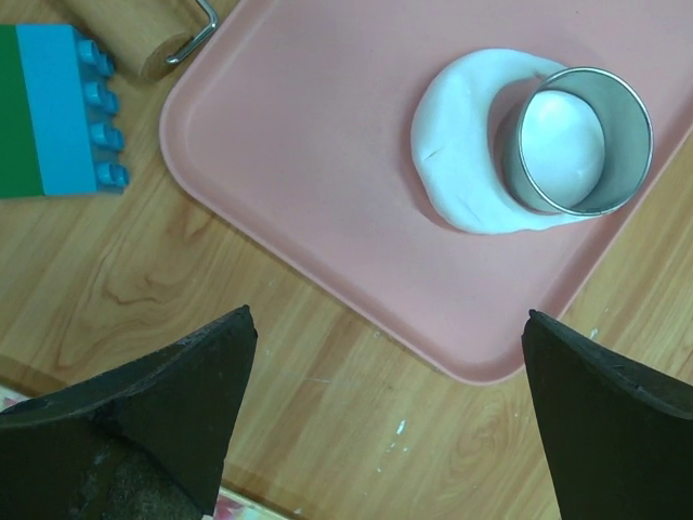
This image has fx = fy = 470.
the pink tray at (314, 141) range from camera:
23.2 centimetres.
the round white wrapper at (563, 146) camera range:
24.2 centimetres.
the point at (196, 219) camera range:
23.1 centimetres.
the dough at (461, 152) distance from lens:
22.3 centimetres.
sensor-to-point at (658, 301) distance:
26.5 centimetres.
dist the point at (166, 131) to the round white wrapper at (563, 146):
19.8 centimetres.
